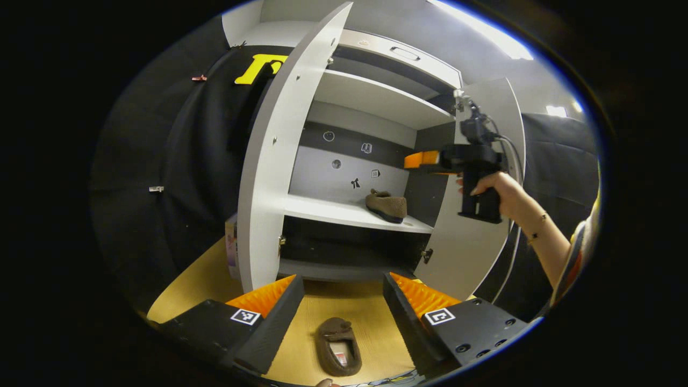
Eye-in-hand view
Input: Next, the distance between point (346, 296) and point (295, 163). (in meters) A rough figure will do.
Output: 0.60 m
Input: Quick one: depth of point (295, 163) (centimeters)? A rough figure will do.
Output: 65 cm
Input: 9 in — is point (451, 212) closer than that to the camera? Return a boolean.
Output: false
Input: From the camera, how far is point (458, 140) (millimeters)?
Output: 436 mm
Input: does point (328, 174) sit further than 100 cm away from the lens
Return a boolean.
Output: false
